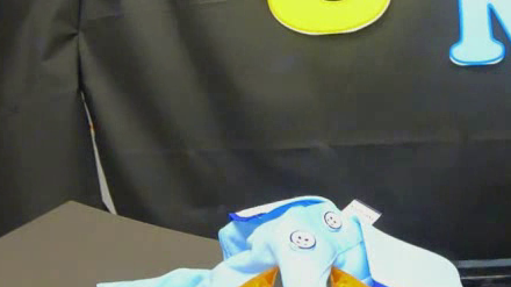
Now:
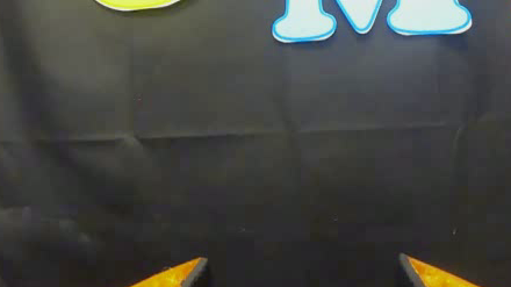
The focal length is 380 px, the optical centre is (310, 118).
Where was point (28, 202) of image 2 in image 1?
[223, 200]
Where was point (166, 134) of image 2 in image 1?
[360, 142]
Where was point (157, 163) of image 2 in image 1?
[351, 166]
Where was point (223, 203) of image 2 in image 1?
[406, 199]
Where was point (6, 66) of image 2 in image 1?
[198, 85]
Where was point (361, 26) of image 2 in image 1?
out of view
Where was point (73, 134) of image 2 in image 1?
[272, 142]
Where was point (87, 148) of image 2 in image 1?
[285, 154]
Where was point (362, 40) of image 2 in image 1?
out of view
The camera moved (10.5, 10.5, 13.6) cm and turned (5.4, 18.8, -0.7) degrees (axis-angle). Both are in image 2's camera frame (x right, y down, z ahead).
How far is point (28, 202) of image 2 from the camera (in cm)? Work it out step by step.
Same point in image 1: (223, 200)
Lens distortion: too large to triangulate
Depth by eye ≈ 63.3 cm
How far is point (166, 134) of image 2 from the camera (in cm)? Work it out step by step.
Same point in image 1: (360, 142)
Lens distortion: too large to triangulate
Depth by eye ≈ 67.0 cm
